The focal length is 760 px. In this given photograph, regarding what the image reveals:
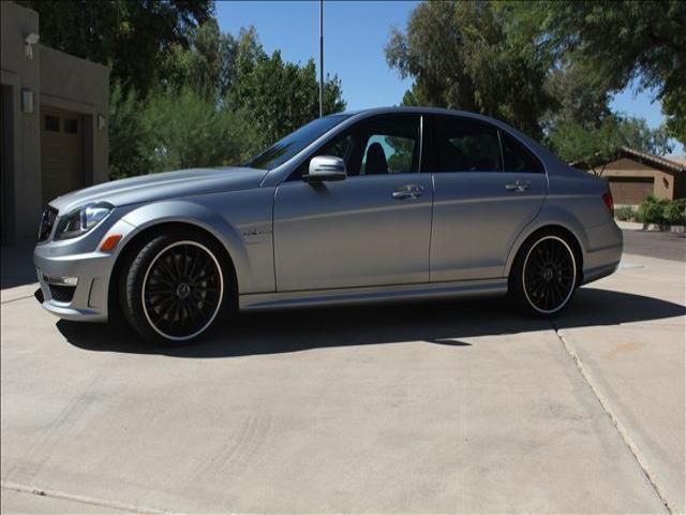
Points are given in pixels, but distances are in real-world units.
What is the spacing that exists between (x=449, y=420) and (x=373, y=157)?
8.15 feet

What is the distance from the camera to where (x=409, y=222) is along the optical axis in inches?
229

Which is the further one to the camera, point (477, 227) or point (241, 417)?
point (477, 227)

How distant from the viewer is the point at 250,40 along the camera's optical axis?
172 feet

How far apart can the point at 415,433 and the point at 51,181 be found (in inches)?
465

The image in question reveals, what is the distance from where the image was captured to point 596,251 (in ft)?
21.7

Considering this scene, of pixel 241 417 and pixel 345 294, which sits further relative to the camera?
pixel 345 294

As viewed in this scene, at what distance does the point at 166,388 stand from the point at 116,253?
41.6 inches

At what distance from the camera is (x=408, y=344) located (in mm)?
5551

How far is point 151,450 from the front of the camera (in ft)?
11.7

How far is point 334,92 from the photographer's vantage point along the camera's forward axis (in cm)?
3647

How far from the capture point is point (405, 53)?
4294 centimetres

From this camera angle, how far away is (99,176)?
15391 mm

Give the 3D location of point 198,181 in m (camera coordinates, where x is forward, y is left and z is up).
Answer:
(5.31, 1.01, 0.53)

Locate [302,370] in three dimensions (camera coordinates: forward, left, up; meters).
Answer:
(4.86, 0.26, -0.73)

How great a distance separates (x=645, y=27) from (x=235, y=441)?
63.5ft

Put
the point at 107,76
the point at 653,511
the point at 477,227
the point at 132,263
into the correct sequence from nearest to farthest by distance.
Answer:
the point at 653,511 < the point at 132,263 < the point at 477,227 < the point at 107,76

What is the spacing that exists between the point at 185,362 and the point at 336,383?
3.37 feet

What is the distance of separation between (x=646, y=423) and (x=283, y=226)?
2678 millimetres

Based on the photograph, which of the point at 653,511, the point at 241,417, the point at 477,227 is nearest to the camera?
the point at 653,511

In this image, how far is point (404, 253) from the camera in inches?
229

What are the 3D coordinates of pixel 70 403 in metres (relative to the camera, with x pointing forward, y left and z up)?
(4.04, 1.46, -0.78)

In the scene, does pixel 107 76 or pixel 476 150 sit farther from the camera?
pixel 107 76
